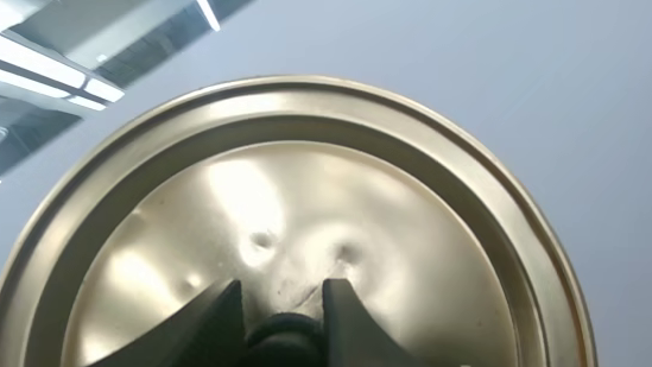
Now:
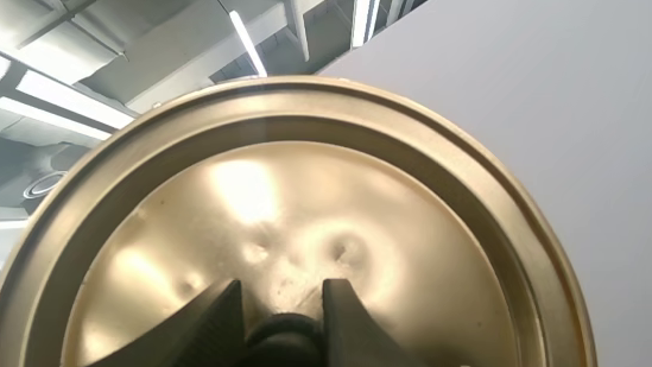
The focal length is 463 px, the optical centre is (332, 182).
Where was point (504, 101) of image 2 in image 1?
[457, 42]
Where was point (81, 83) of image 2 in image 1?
[12, 31]
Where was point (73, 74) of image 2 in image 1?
[1, 20]
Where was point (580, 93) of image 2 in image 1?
[533, 34]
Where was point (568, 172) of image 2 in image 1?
[520, 115]
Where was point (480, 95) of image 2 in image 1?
[433, 36]
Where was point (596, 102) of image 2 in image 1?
[549, 44]
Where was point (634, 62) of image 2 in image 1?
[587, 2]
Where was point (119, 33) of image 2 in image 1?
out of view
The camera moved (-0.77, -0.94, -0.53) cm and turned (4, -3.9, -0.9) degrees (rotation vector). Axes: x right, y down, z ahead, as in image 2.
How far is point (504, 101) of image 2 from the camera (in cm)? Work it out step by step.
Same point in image 1: (457, 42)
Lens distortion: small
Corrected for the turn = (457, 42) rotated by (-4, 3.9, 0.9) degrees = (491, 76)
Parallax in y = 76 - 101 = -25 px
Pixels from centre = 76 - 182 = -106 px
Depth = (focal length × move down - pixels from centre × move ahead) / parallax = (463 × (-0.94) - (-106) × (-0.53)) / (-25) = (-435.22 - 56.18) / (-25) = -491.4 / (-25) = 19.7 cm
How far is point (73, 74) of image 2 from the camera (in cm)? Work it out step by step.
Same point in image 1: (1, 20)
Lens distortion: small
Corrected for the turn = (1, 20) rotated by (-4, 3.9, 0.9) degrees = (55, 57)
Parallax in x = 55 - 73 = -18 px
Pixels from centre = 55 - 332 = -277 px
Depth = (focal length × move right - pixels from centre × move ahead) / parallax = (463 × (-0.77) - (-277) × (-0.53)) / (-18) = (-356.51 - 146.81) / (-18) = -503.32 / (-18) = 28.0 cm
